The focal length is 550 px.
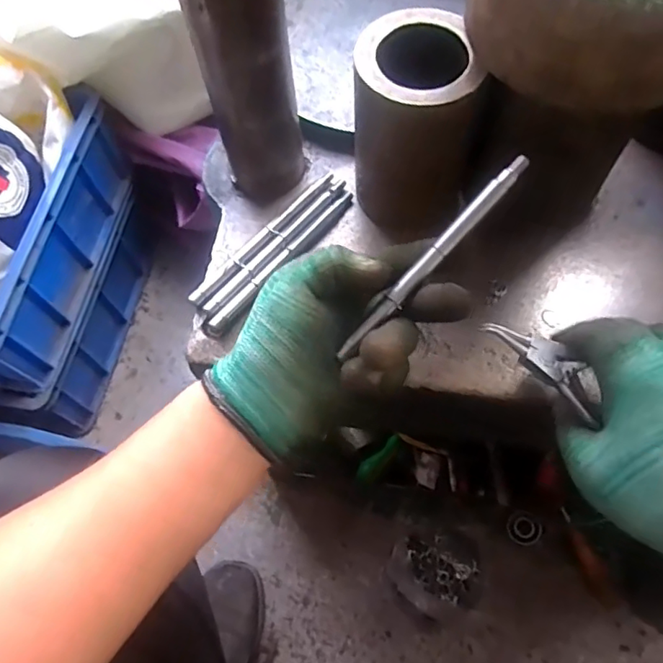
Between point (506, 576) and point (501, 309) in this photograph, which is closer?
point (501, 309)

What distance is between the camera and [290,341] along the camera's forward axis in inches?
12.07

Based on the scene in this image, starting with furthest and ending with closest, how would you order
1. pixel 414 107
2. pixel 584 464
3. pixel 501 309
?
pixel 501 309 > pixel 414 107 > pixel 584 464

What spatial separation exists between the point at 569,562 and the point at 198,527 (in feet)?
2.08

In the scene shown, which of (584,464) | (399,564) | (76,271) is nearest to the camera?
(584,464)

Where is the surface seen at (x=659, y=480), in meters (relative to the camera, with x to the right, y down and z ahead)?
(0.171, 0.077, 0.281)

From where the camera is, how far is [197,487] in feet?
1.01

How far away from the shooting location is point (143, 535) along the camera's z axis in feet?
0.98

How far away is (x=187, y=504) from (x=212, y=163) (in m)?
0.32

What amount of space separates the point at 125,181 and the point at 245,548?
0.57 metres

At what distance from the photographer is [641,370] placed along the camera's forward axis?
11.68 inches

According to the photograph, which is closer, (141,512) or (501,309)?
(141,512)

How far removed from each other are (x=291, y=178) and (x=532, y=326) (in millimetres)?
241

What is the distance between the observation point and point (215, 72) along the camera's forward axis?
379 mm

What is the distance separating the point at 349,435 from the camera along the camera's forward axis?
749 millimetres

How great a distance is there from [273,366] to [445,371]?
15.9 centimetres

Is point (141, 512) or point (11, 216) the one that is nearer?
point (141, 512)

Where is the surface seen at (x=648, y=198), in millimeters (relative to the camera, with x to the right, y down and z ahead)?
(272, -114, 470)

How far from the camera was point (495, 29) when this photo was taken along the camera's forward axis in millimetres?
312

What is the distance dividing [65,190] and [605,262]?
25.00 inches

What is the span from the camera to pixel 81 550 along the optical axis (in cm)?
28.5

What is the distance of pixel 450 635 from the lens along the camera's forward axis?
2.370 ft

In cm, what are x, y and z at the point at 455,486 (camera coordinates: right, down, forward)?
(17.4, 21.9, 76.8)
